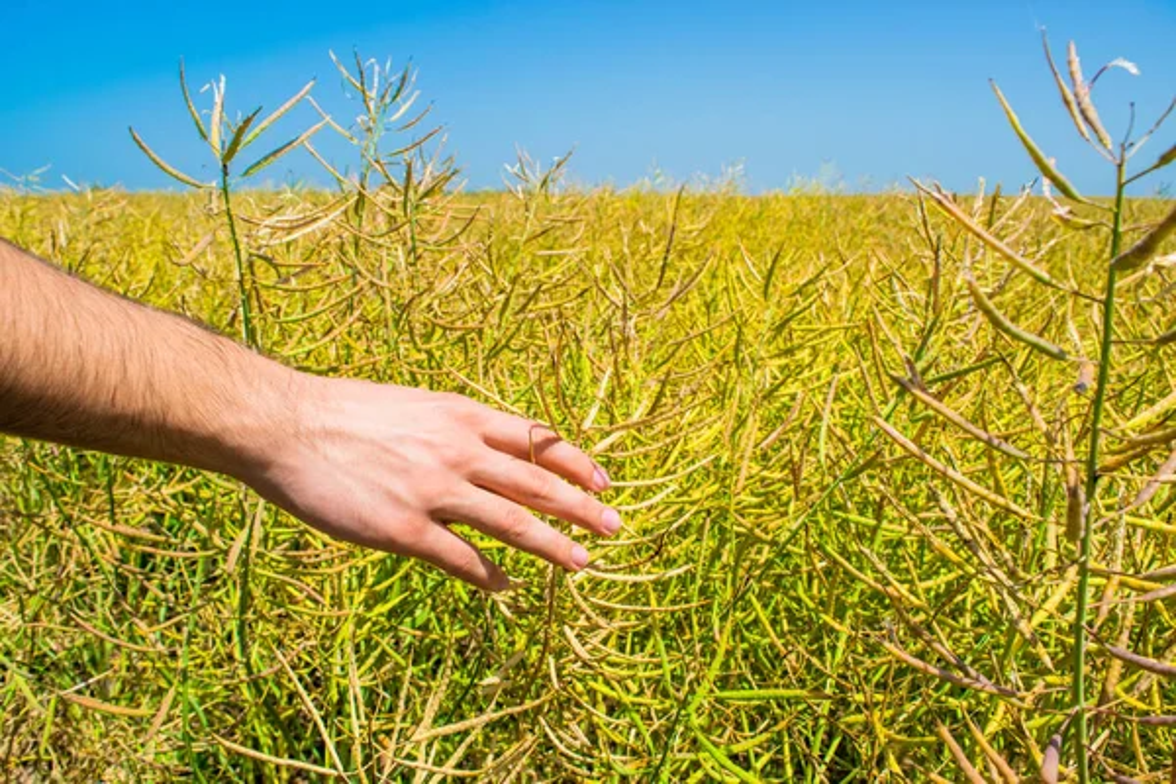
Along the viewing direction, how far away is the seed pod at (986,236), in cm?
48 centimetres

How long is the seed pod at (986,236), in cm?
7 centimetres

